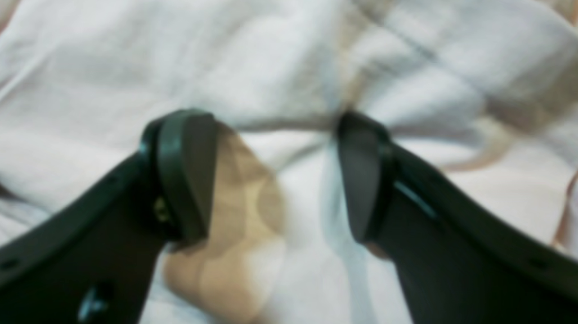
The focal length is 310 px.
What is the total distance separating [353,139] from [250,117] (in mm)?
42

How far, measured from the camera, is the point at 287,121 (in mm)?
118

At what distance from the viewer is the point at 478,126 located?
0.377ft

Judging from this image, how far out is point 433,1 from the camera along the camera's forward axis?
0.373 ft

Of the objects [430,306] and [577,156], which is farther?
[577,156]

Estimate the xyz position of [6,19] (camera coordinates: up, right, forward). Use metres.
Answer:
(0.060, -0.119, 0.122)

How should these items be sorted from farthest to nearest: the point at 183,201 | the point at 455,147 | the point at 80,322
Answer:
1. the point at 455,147
2. the point at 183,201
3. the point at 80,322

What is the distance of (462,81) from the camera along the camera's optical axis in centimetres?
11.3

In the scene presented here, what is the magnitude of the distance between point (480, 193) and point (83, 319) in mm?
121

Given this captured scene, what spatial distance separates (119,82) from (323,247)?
0.104 m

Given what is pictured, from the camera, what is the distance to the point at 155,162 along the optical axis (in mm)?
81

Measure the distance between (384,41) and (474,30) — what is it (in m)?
0.031

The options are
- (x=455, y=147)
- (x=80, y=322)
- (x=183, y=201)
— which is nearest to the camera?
(x=80, y=322)

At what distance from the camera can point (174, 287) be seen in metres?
0.116

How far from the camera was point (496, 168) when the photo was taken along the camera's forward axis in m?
0.113

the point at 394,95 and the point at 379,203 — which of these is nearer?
the point at 379,203

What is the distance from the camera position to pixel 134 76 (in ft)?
0.400

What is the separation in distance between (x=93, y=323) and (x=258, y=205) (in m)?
0.066

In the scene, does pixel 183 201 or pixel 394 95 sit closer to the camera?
pixel 183 201

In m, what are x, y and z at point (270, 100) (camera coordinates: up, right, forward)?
(0.023, -0.007, 0.115)

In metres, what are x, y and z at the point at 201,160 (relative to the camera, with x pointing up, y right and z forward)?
(0.001, -0.027, 0.093)

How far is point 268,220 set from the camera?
0.395 ft

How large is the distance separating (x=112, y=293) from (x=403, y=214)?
0.074m
